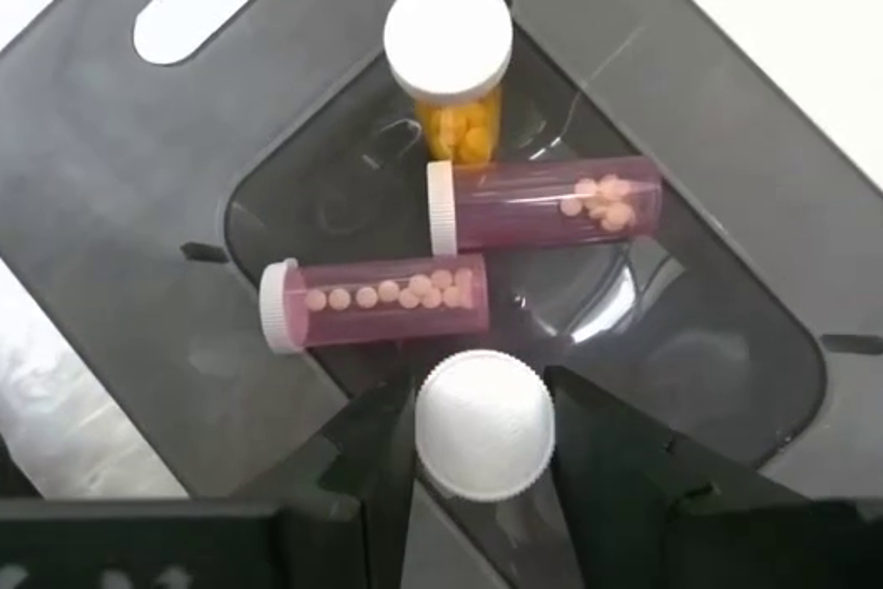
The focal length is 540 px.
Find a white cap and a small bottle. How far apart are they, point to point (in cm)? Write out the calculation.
White cap: at (485, 410), depth ≈ 9.6 cm
Small bottle: at (512, 204), depth ≈ 14.9 cm
Offset in the image plane ≈ 4.7 cm
Depth offset = 14.9 - 9.6 = 5.3 cm
Total distance = √(offset in the image plane² + depth offset²) = √(4.7² + 5.3²) = 7.1 cm
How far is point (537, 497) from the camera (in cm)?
18.2
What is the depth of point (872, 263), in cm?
18.1
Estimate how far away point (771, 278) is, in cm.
18.3
